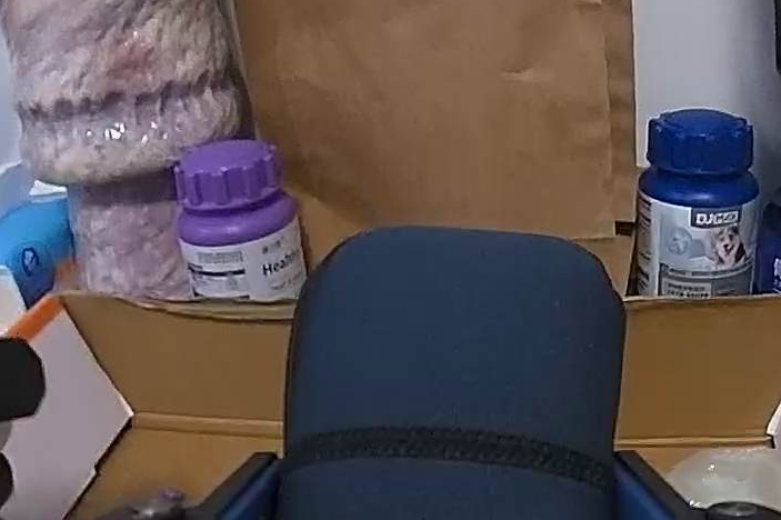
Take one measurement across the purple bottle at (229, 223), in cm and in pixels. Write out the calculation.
True size ≈ 6.3 cm
Edges: (176, 229), (298, 217)
Size in the image = sqrt((298 - 176)^2 + (229 - 217)^2) = 123 px
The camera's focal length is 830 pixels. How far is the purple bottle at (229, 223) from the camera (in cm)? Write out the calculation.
Distance from the camera = focal length * true size / size in the image = 830 * 6.3 / 123 = 42.5 cm
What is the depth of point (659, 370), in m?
0.311
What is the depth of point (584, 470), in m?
0.125
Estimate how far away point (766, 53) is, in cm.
41.0
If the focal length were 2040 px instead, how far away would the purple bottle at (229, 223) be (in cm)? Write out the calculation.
Distance from the camera = focal length * true size / size in the image = 2040 * 6.3 / 123 = 104.5 cm
